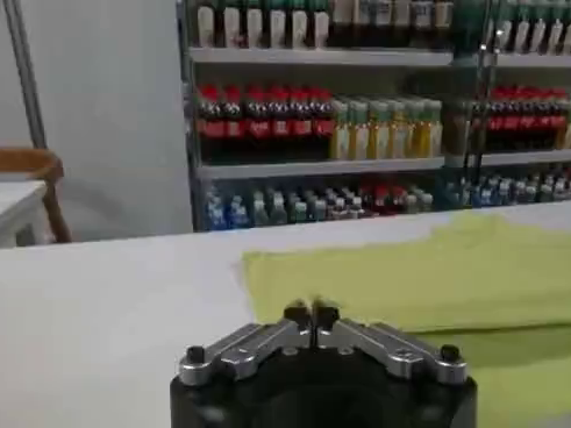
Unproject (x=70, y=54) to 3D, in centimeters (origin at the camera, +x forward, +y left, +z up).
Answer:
(155.8, 87.4, 64.9)

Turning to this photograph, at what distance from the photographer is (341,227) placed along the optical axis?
0.575m

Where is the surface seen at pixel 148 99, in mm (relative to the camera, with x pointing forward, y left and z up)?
(1660, 592, 494)

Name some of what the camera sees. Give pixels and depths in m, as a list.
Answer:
- T-shirt (461, 279): 0.427 m

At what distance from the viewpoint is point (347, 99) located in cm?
141.6

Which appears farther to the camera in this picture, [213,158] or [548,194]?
[548,194]

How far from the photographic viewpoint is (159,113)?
1.687m

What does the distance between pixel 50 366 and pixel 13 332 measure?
0.239ft

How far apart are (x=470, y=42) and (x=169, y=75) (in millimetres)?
1171

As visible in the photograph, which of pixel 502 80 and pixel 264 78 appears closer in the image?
pixel 264 78

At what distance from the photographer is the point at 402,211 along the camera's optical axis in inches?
57.24

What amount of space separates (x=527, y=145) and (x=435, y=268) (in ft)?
4.522

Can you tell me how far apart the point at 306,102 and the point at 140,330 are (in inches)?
42.03

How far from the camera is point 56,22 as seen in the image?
1517 mm

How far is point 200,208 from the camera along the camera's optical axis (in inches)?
47.13

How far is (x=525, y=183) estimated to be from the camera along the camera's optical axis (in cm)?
166.6

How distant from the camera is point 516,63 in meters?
1.368
